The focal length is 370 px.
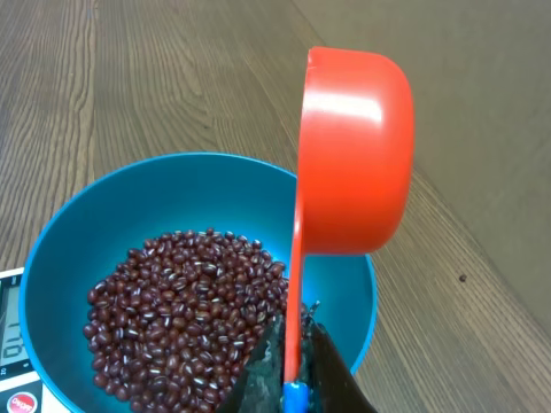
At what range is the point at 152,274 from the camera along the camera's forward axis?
0.234 m

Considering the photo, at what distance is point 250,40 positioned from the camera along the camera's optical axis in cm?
63.0

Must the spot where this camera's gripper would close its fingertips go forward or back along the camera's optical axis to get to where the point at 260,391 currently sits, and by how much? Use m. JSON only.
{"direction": "back", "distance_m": 0.034}

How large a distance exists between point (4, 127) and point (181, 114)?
169mm

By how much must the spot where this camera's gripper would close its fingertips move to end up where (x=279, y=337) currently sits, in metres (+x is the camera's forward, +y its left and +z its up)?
(-0.013, 0.006, 0.006)

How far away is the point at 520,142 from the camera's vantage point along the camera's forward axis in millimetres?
339

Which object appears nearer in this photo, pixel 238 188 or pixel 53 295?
pixel 53 295

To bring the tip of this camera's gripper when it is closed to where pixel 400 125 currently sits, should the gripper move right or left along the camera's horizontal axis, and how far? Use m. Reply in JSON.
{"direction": "right", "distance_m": 0.024}

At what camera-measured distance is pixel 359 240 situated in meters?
0.101

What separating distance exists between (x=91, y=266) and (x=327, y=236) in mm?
172

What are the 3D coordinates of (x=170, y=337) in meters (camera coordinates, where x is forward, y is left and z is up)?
(0.207, 0.057, -0.071)

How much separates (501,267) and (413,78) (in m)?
0.261

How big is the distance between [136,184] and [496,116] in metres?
0.346

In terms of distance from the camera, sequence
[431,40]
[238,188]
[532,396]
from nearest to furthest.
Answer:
[238,188], [532,396], [431,40]

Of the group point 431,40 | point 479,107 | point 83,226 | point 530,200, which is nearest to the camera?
point 83,226

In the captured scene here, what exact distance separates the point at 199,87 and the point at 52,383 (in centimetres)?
41.5

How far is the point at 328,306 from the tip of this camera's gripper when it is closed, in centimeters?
14.3

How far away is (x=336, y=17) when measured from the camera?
650 millimetres

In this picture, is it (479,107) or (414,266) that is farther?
(479,107)

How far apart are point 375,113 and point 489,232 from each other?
0.356 metres

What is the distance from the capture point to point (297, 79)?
1.865ft

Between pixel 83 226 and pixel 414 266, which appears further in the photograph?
pixel 414 266

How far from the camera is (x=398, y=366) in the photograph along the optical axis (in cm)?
27.9

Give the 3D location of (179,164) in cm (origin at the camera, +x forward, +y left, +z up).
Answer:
(24.3, 6.0, 2.7)

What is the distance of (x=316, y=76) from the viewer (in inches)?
3.73

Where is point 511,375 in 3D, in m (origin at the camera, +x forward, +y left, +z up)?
(0.291, -0.194, -0.140)

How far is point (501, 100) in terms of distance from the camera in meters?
0.357
